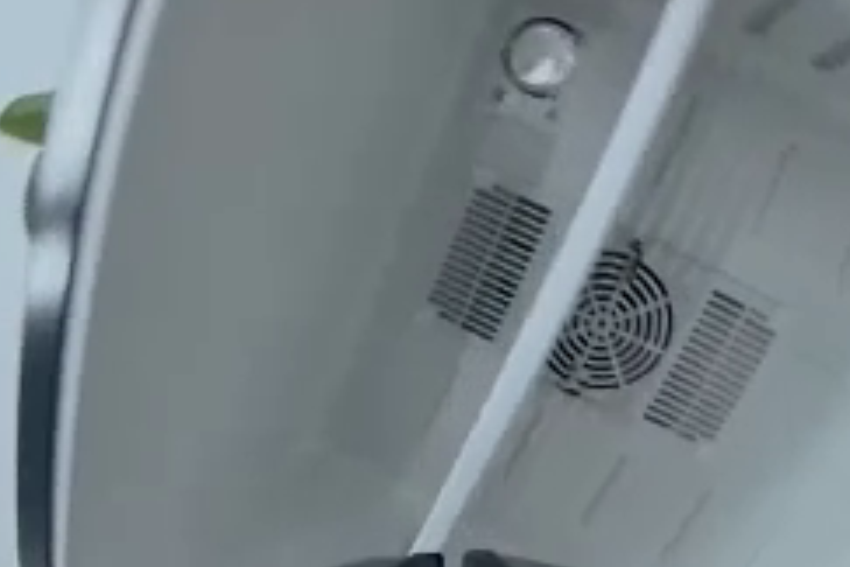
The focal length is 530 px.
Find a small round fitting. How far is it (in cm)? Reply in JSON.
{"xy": [540, 57], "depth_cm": 26.1}
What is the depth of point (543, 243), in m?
0.29
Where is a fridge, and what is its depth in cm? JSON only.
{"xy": [257, 155], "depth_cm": 16.4}
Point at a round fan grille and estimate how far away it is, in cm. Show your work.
Location: (610, 316)
Edges: (591, 389), (648, 268)
Size in pixels = √((648 - 591)² + (389 - 268)²) = 134 px
Actual size ≈ 8.0 cm
Depth = focal length × actual size / size in pixels = 530 × 8.0 / 134 = 31.6 cm
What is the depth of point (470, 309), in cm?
30.4
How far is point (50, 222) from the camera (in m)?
0.12
